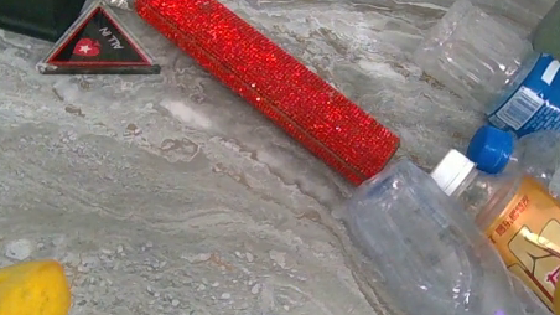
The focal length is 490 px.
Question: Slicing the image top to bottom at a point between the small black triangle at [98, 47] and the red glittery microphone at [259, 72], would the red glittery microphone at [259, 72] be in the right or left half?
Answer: right

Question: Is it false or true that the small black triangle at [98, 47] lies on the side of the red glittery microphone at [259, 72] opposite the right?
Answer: true

